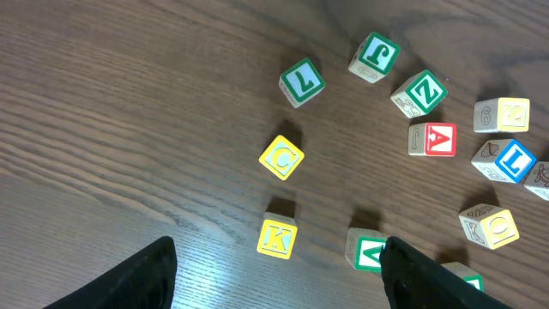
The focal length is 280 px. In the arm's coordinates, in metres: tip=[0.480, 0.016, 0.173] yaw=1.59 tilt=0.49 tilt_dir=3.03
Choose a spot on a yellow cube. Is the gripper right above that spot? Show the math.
Yellow cube: at (283, 155)
Spot straight below the gripper: (263, 193)
Offset right in the image ≈ 0.017 m
Offset up in the image ≈ 0.037 m
Image right, in the arm's axes = (cos(yaw), sin(yaw)) = (cos(1.59), sin(1.59)) = (-0.019, 1.000)
Image up, in the arm's axes = (-sin(yaw), cos(yaw)) = (-1.000, -0.019)
Move = offset right × image right + offset up × image up = 0.017 × (-0.019, 1.000) + 0.037 × (-1.000, -0.019) = (-0.037, 0.016) m
New position = tip + move = (0.480, 0.016) + (-0.037, 0.016) = (0.443, 0.032) m
Length of the move = √((-0.037)² + 0.016²) = 0.040 m
Lined up (within 0.02 m)? 0.040 ≥ 0.02, so no
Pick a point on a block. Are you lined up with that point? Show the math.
Block: at (503, 160)
Spot straight below the gripper: (263, 193)
Offset right in the image ≈ 0.220 m
Offset up in the image ≈ 0.035 m
Image right, in the arm's axes = (cos(yaw), sin(yaw)) = (cos(1.59), sin(1.59)) = (-0.019, 1.000)
Image up, in the arm's axes = (-sin(yaw), cos(yaw)) = (-1.000, -0.019)
Move = offset right × image right + offset up × image up = 0.220 × (-0.019, 1.000) + 0.035 × (-1.000, -0.019) = (-0.039, 0.219) m
New position = tip + move = (0.480, 0.016) + (-0.039, 0.219) = (0.441, 0.235) m
Length of the move = √((-0.039)² + 0.219²) = 0.222 m
Lined up (within 0.02 m)? 0.222 ≥ 0.02, so no
